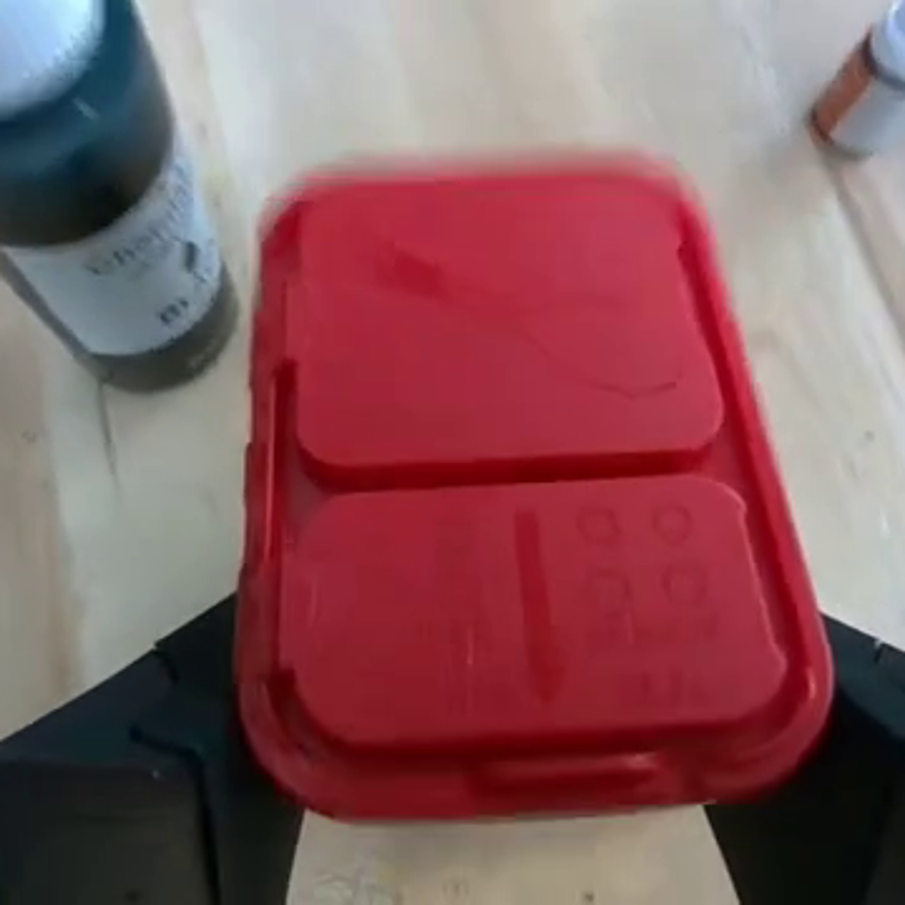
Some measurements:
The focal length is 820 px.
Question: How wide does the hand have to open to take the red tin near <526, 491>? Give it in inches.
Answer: about 1.8 inches

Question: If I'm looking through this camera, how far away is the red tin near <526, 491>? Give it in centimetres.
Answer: about 6.9 centimetres

